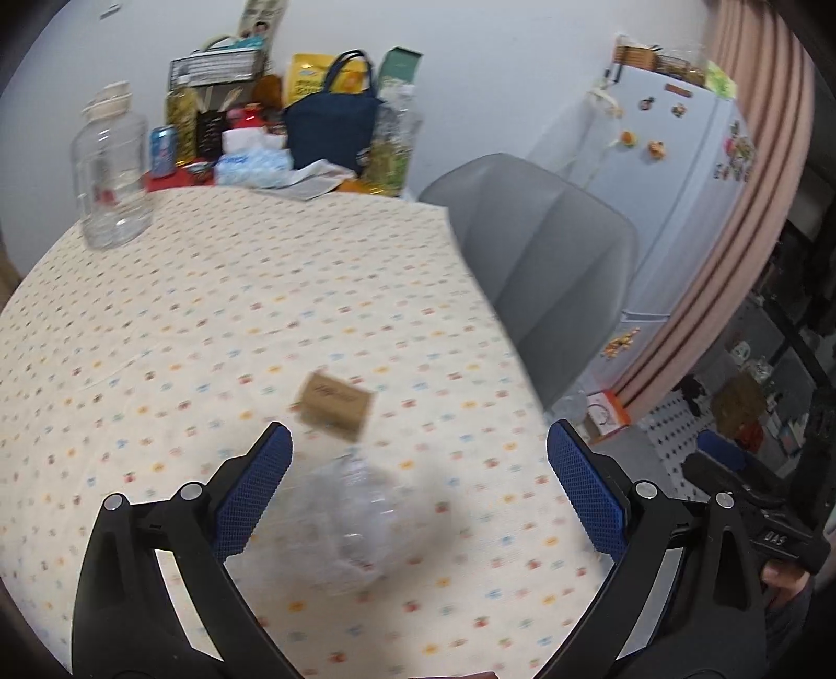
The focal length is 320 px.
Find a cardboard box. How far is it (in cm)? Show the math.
Position in the image: (335, 406)
Endpoints: (301, 393), (366, 419)
Size in the image = sqrt((366 - 301)**2 + (419 - 393)**2) = 70 px
True size ~ 4.5 cm
Distance = focal length * true size / size in the image = 320 * 4.5 / 70 = 20.6 cm
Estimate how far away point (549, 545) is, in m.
0.183
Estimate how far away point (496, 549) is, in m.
0.176
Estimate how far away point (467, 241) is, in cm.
65.6
